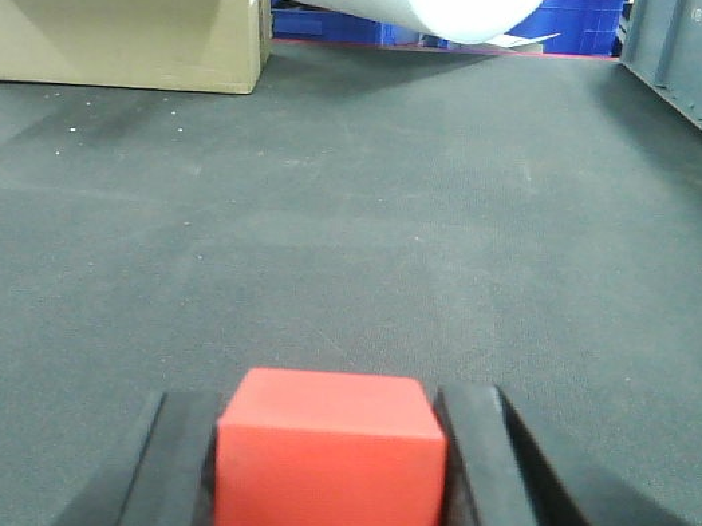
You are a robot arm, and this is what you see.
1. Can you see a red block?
Yes
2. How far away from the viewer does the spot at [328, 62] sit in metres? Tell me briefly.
Looks like 1.222 m.
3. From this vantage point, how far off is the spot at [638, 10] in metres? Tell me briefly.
It's about 1.135 m away.
